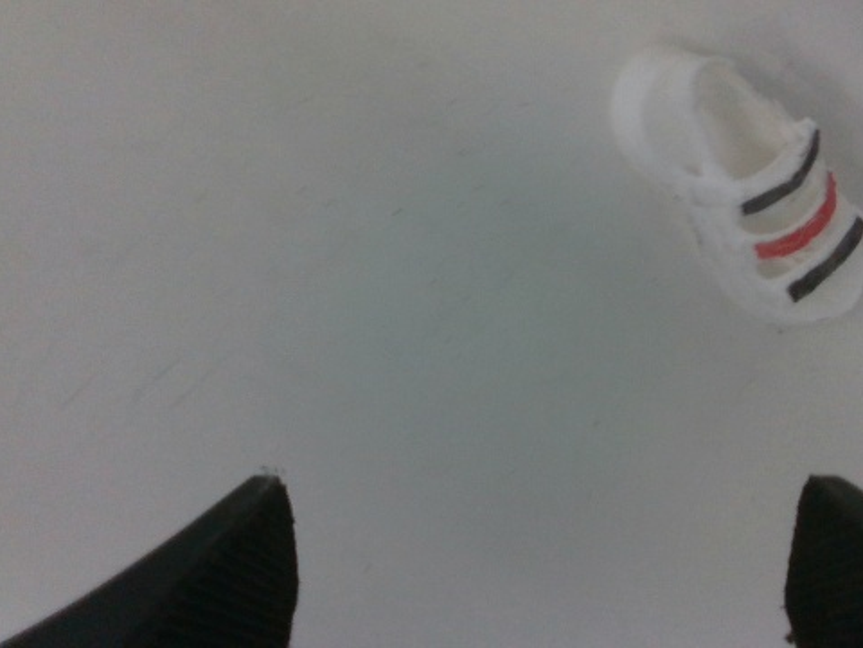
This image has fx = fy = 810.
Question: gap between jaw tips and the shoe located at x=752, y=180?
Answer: 195 millimetres, roughly.

